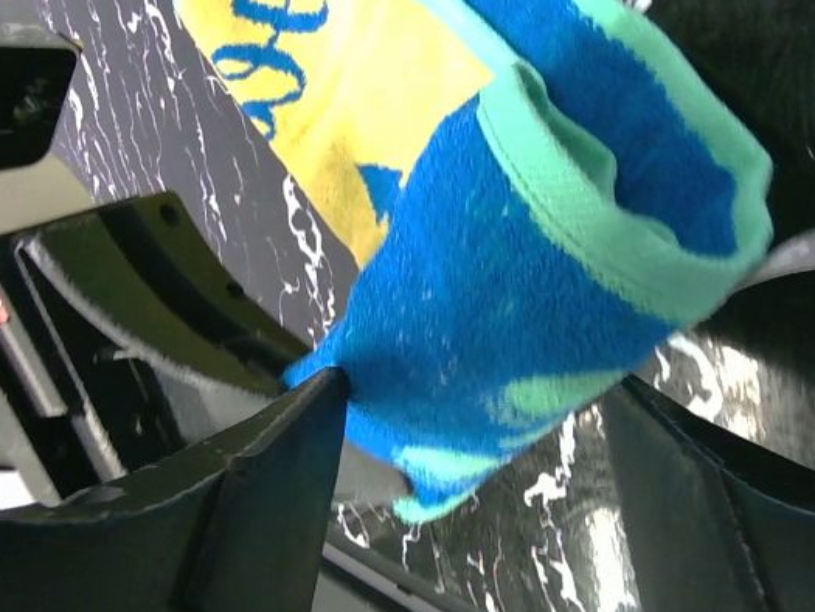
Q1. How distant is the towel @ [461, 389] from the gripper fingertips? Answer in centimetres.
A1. 2.0 centimetres

